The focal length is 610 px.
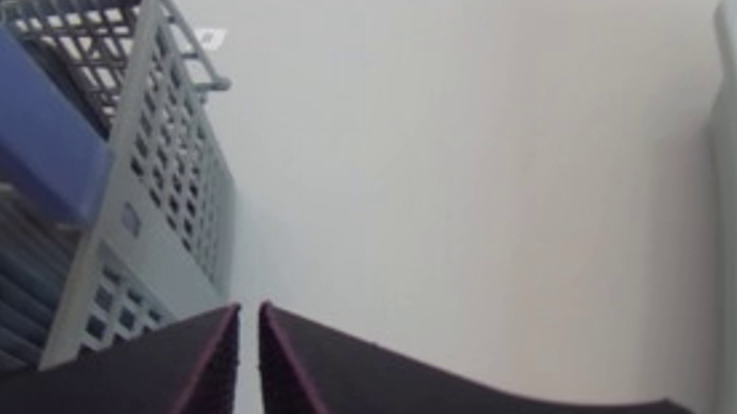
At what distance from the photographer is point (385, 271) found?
0.769ft

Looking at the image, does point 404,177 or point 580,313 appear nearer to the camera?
point 580,313

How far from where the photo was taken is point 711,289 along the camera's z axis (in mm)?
220

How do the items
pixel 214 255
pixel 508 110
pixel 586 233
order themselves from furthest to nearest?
pixel 508 110 → pixel 586 233 → pixel 214 255

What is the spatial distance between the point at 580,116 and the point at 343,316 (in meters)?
0.138

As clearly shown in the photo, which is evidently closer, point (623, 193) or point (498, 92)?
point (623, 193)

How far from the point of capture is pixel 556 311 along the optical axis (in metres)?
0.222

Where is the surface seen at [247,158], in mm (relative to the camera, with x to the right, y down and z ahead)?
(-53, -21, 262)

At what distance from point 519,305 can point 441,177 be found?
6.3 cm

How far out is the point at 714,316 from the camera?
0.703ft

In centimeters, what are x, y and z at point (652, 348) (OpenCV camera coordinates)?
(11.1, 5.5, 21.2)

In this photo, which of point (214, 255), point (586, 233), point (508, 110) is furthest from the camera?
point (508, 110)

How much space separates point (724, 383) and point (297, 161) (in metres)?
0.202

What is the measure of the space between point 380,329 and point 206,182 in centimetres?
8.4

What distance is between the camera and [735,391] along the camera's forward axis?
191mm

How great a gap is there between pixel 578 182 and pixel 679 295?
0.211ft

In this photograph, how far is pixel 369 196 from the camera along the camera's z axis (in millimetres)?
250

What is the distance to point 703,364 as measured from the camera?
0.677 ft

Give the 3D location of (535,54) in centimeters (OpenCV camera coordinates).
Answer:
(8.3, -7.1, 28.1)

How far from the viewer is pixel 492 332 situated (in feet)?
0.723

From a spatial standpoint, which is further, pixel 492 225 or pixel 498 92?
pixel 498 92

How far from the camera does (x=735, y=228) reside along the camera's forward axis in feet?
0.711

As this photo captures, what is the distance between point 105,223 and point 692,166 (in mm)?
239
